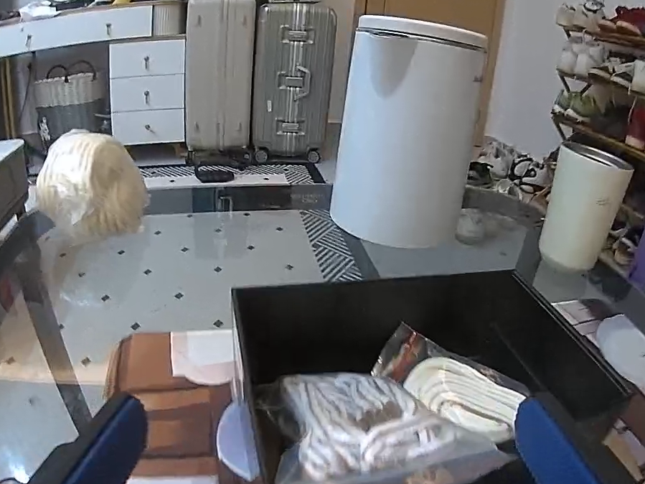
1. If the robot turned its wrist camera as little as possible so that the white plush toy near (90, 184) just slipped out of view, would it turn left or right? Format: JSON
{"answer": "right"}
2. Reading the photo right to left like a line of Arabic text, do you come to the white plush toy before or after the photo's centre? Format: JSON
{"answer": "after"}
